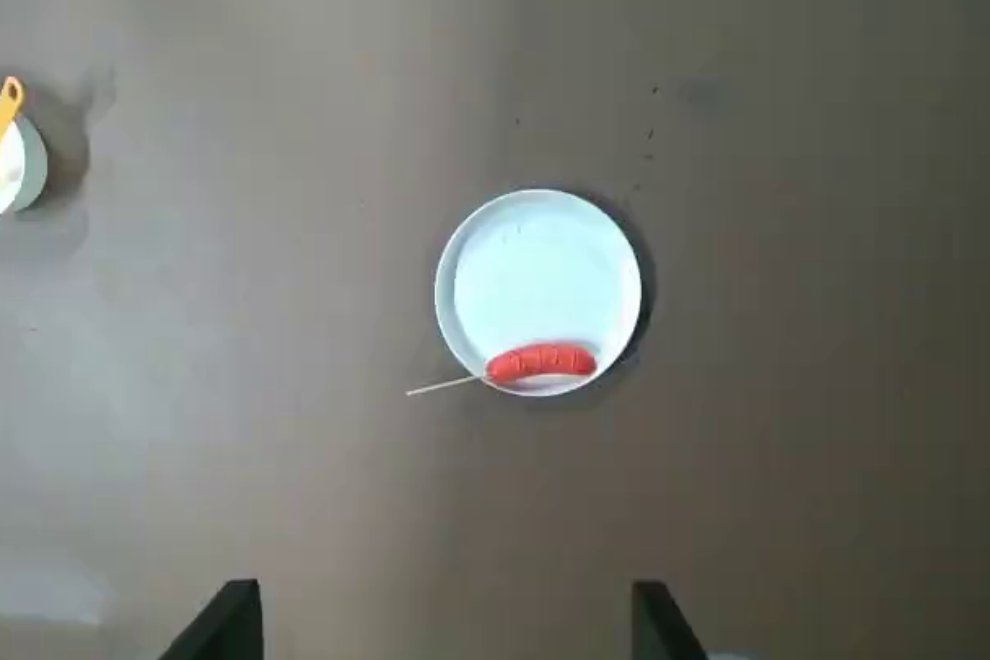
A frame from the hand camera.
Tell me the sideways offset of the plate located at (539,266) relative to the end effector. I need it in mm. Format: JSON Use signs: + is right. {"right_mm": 56}
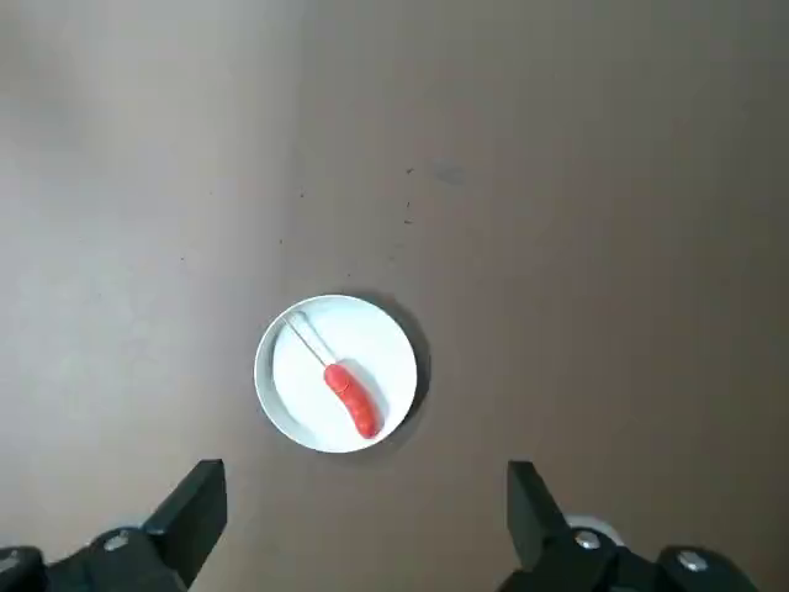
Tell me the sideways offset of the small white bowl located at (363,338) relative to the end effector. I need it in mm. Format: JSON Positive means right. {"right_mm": -31}
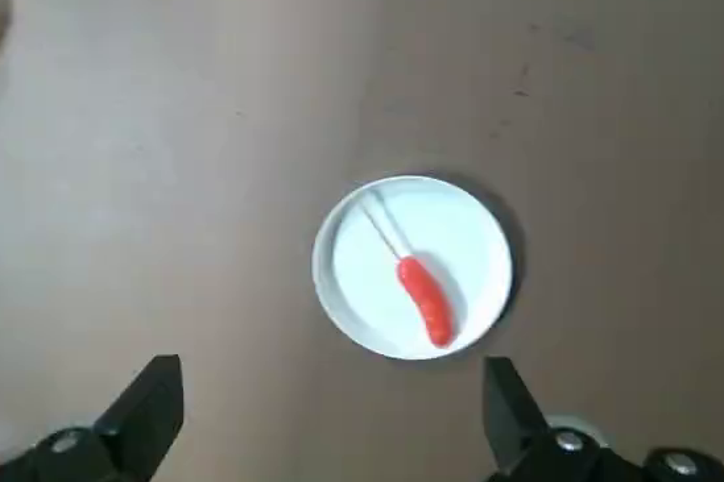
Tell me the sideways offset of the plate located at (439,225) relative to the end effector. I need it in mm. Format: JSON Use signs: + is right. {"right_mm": 77}
